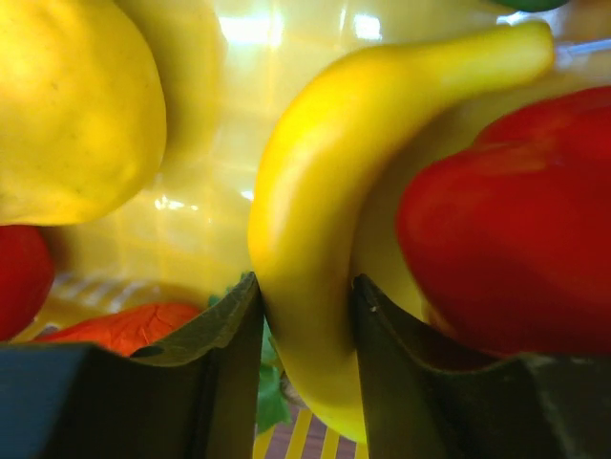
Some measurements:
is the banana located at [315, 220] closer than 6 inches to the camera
yep
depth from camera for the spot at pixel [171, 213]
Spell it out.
six inches
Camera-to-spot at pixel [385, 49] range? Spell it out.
four inches
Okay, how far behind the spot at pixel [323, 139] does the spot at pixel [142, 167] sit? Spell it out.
one inch
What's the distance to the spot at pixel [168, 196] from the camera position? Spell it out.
six inches
